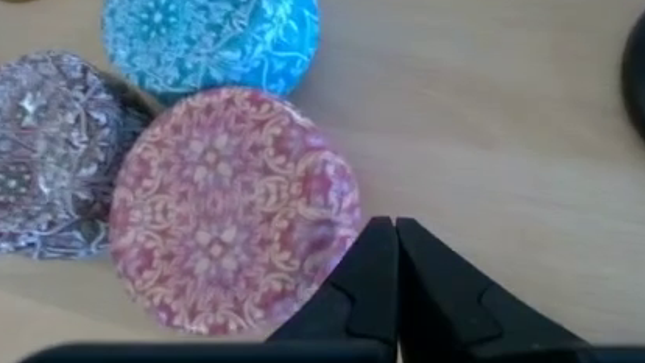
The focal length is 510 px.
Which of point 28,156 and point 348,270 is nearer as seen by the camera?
point 348,270

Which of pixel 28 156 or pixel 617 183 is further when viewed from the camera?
pixel 28 156

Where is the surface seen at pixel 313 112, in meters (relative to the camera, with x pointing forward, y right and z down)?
(0.162, -0.002, -0.022)

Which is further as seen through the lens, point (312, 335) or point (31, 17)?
point (31, 17)

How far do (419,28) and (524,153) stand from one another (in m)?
0.051

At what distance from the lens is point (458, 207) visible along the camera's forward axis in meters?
0.141

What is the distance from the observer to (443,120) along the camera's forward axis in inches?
5.82

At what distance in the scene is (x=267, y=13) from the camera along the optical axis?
0.133m

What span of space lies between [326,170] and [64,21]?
15.6 centimetres

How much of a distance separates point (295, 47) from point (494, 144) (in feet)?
0.208

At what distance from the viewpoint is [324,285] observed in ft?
0.246

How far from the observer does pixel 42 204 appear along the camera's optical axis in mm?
142

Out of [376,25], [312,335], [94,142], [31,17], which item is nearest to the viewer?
[312,335]

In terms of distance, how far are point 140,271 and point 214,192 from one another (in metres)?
0.026

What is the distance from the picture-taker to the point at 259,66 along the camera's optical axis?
0.453ft

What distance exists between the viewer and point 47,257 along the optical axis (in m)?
0.155

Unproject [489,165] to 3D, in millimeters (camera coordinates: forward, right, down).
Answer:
(141, 47, -4)

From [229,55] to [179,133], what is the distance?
24mm

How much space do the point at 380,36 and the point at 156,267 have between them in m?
0.096

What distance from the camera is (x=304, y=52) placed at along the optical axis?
0.491ft

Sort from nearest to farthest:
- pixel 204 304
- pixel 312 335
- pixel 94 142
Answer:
pixel 312 335 → pixel 204 304 → pixel 94 142

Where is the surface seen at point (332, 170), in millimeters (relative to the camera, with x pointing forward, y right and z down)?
(118, 3, -3)

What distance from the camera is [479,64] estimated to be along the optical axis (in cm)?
14.7
